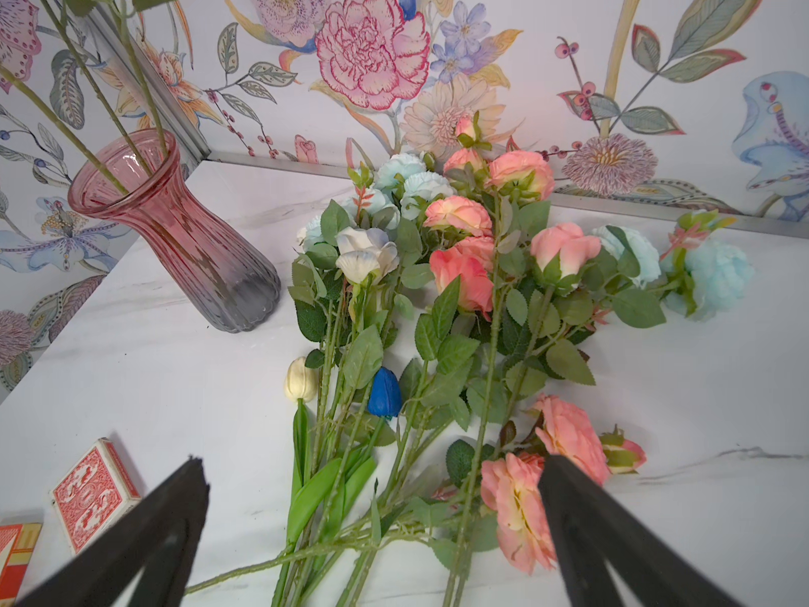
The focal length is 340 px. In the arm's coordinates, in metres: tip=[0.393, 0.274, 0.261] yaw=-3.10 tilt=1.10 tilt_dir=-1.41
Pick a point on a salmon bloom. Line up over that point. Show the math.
Salmon bloom: pixel (523, 510)
Where the gripper would land: (436, 527)
Gap right in the picture ≈ 0.062 m
Gap up in the picture ≈ 0.007 m
Picture right, in the arm's axes = (cos(yaw), sin(yaw)) = (cos(-3.10), sin(-3.10)) = (-0.999, -0.042)
Picture up, in the arm's axes = (-sin(yaw), cos(yaw)) = (0.042, -0.999)
Move = gap right × picture right + gap up × picture up = 0.062 × (-0.999, -0.042) + 0.007 × (0.042, -0.999) = (-0.062, -0.010) m
Target = tip + move = (0.393, 0.274) + (-0.062, -0.010) = (0.331, 0.264) m
Length of the move = √((-0.062)² + (-0.010)²) = 0.063 m
Lined up already (within 0.02 m)? 0.063 ≥ 0.02, so no
